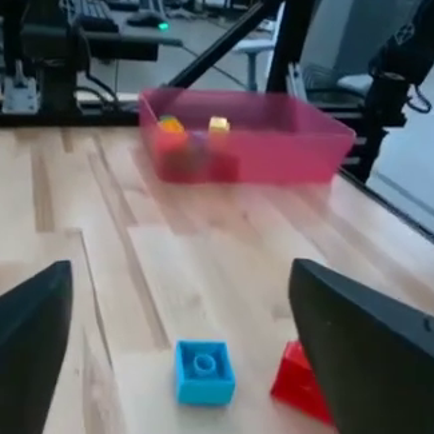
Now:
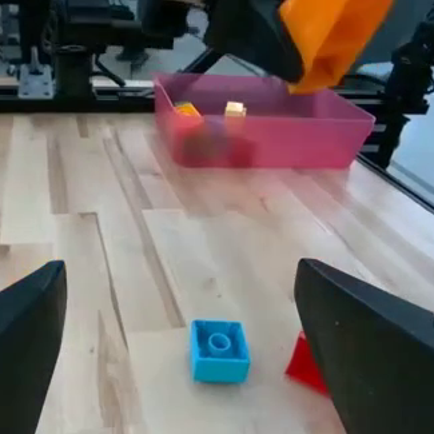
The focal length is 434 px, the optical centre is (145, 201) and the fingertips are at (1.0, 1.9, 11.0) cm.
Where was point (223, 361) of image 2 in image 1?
[209, 382]
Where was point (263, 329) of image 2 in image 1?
[247, 349]
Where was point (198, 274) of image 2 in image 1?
[183, 293]
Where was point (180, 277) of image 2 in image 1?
[165, 296]
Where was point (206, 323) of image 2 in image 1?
[191, 344]
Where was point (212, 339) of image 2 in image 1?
[197, 360]
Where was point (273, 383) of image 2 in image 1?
[258, 405]
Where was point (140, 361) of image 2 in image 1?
[125, 383]
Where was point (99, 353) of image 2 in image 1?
[84, 374]
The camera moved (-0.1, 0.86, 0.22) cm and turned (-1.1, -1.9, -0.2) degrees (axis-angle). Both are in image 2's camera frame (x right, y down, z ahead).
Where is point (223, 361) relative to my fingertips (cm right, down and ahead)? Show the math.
Match in image 1: (209, 382)
Lens distortion: small, but there's too little parallax to triangulate reliably
Estimated depth ≈ 24.9 cm
Right of the camera = (x - centre x) * depth / focal length = (223 - 145) * 24.9 / 434 = 4.5 cm
Down from the camera = (y - centre y) * depth / focal length = (361 - 201) * 24.9 / 434 = 9.2 cm
Offset = (right, down, depth) - fingertips = (4.5, 9.2, 24.9) - (1.0, 1.9, 11.0) = (3.5, 7.3, 13.9) cm
Between the fingers? no
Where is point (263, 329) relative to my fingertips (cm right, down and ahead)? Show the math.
Match in image 1: (247, 349)
Lens distortion: small, but there's too little parallax to triangulate reliably
Estimated depth ≈ 30.3 cm
Right of the camera = (x - centre x) * depth / focal length = (263 - 145) * 30.3 / 434 = 8.2 cm
Down from the camera = (y - centre y) * depth / focal length = (329 - 201) * 30.3 / 434 = 8.9 cm
Offset = (right, down, depth) - fingertips = (8.2, 8.9, 30.3) - (1.0, 1.9, 11.0) = (7.2, 7.0, 19.3) cm
Between the fingers? no
